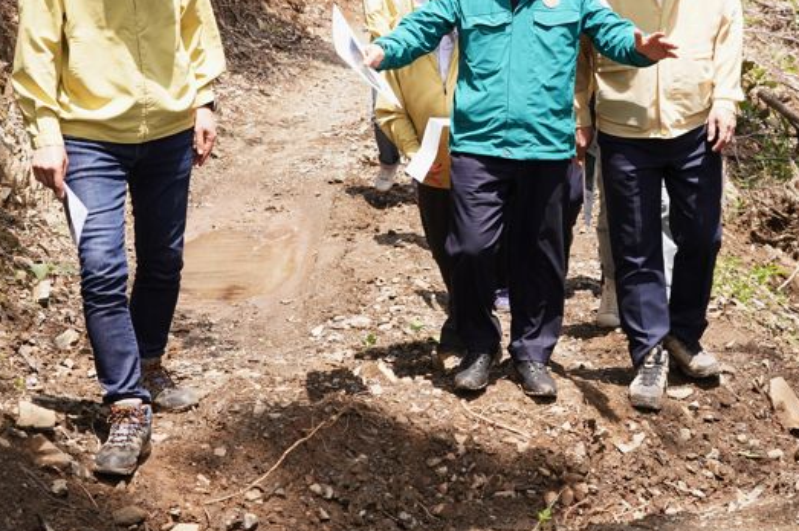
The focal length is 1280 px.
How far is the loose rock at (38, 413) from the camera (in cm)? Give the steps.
Opposite edges: (15, 410), (56, 425)
Actual size ~ 15.2 cm
Size in the image = sqrt((56 - 15)**2 + (425 - 410)**2) = 44 px
Distance from the camera = focal length * actual size / size in the image = 1280 * 15.2 / 44 = 442.2 cm
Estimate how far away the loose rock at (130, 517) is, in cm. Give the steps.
Opposite edges: (112, 519), (148, 513)
Actual size ~ 11.8 cm
Size in the image = sqrt((148 - 112)**2 + (519 - 513)**2) = 36 px
Distance from the camera = focal length * actual size / size in the image = 1280 * 11.8 / 36 = 419.6 cm
